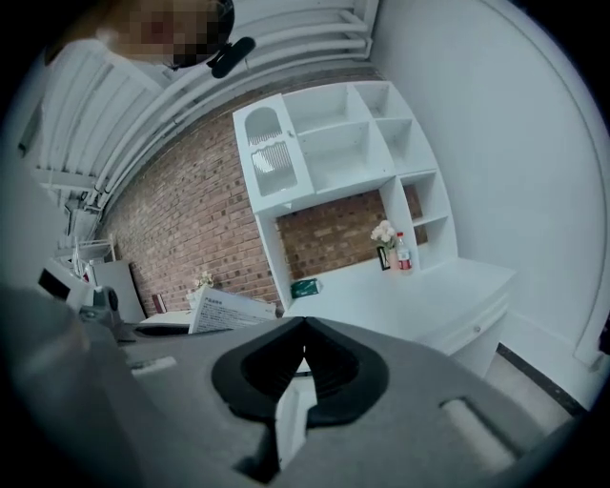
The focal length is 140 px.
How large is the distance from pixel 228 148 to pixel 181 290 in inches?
53.24

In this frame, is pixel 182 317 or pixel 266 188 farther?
pixel 182 317

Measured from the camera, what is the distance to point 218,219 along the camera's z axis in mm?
1002

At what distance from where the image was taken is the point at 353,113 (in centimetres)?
70.2

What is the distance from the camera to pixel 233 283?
1027 millimetres

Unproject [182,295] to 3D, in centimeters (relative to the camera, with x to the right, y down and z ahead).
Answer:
(-119.8, 52.2, 107.5)

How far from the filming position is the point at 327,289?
0.829m

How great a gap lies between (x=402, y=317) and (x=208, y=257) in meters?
1.294

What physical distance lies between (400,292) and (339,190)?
546mm

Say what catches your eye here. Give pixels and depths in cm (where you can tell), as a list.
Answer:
- knob [477,328]
- bottle [404,254]: 64.1 cm

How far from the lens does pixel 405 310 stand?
16.27 inches

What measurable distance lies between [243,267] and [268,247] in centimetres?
45.9

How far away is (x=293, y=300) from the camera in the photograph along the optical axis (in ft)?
2.609

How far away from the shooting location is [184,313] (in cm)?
99.5

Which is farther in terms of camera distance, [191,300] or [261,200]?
[191,300]

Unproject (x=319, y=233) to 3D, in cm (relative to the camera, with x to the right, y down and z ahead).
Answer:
(8.7, -6.0, 95.5)

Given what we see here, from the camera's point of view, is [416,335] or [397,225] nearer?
[416,335]

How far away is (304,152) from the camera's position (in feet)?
2.584
